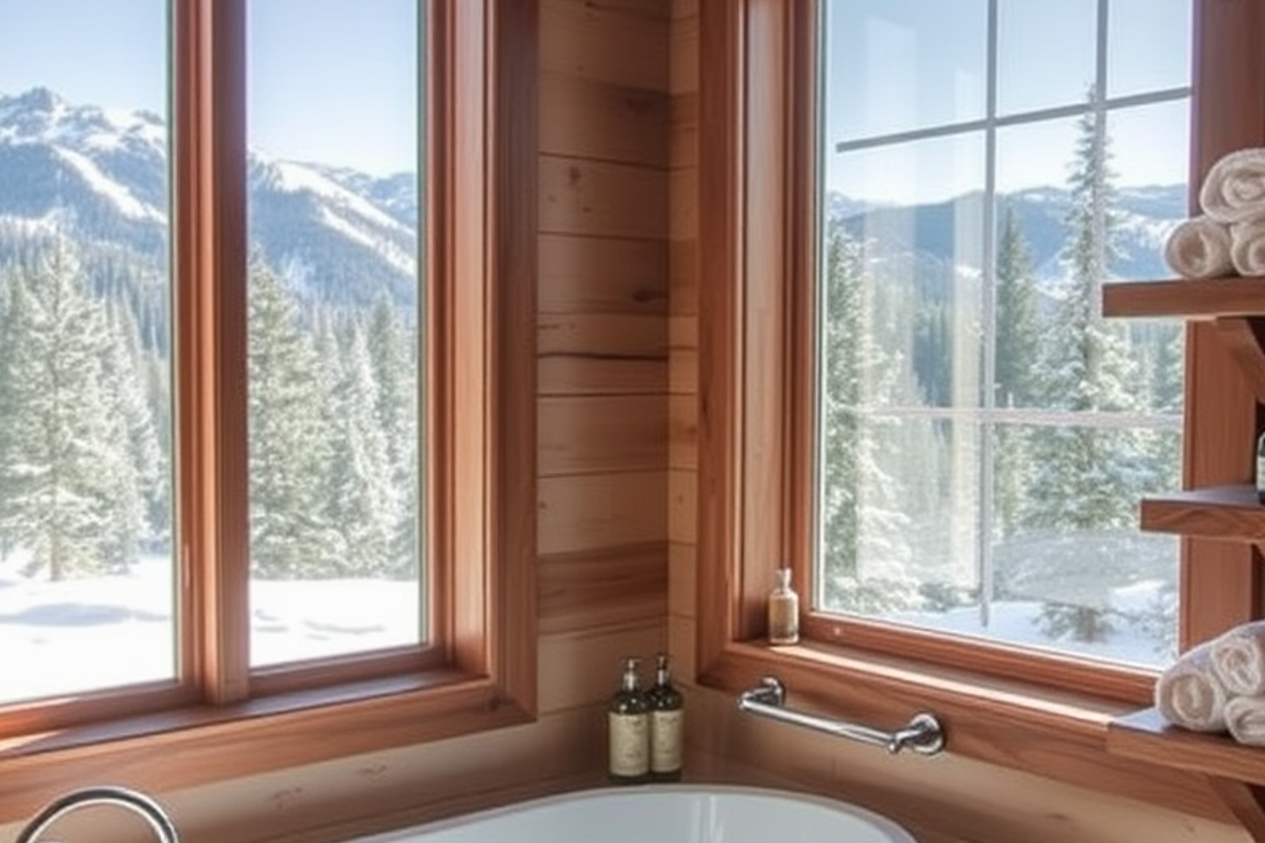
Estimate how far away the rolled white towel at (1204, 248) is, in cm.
171.8
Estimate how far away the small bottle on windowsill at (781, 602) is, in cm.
289.3
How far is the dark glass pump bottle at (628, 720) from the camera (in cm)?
287.7
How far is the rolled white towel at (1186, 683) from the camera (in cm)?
182.3
